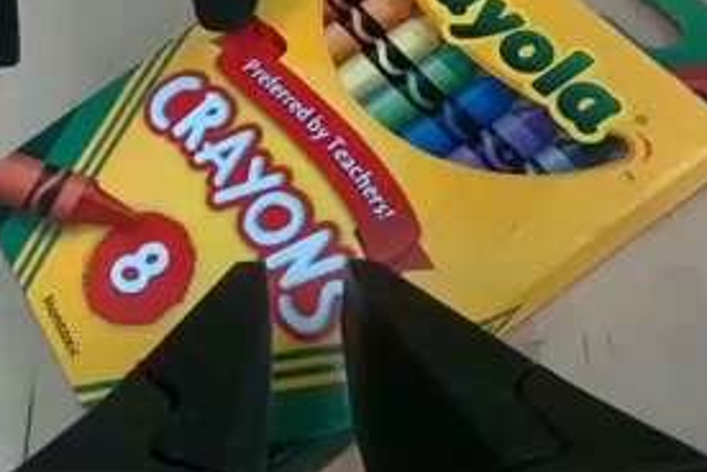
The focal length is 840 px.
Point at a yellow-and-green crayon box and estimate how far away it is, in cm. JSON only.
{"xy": [431, 126], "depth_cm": 12.2}
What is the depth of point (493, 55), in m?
0.124
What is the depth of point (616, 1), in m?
0.136
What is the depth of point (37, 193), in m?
0.136
